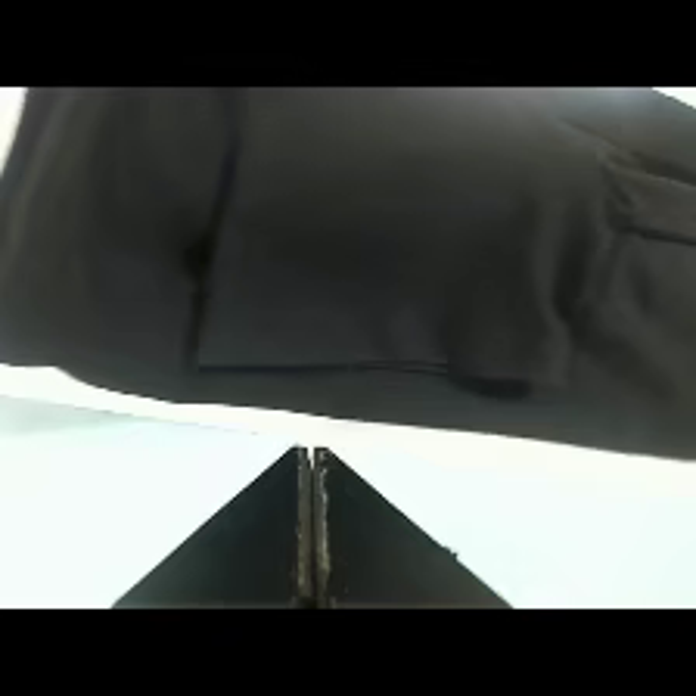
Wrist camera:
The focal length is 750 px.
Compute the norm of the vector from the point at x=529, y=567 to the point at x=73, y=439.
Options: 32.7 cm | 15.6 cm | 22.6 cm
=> 22.6 cm
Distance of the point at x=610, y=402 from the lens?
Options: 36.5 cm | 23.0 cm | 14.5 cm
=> 36.5 cm
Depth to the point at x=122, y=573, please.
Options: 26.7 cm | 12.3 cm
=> 26.7 cm
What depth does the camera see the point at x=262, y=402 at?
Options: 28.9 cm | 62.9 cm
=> 28.9 cm
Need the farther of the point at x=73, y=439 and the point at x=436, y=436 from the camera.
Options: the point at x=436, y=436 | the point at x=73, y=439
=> the point at x=436, y=436
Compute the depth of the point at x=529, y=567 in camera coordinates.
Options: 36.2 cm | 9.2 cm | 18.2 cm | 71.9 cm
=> 36.2 cm
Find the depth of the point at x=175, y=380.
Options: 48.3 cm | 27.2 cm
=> 27.2 cm
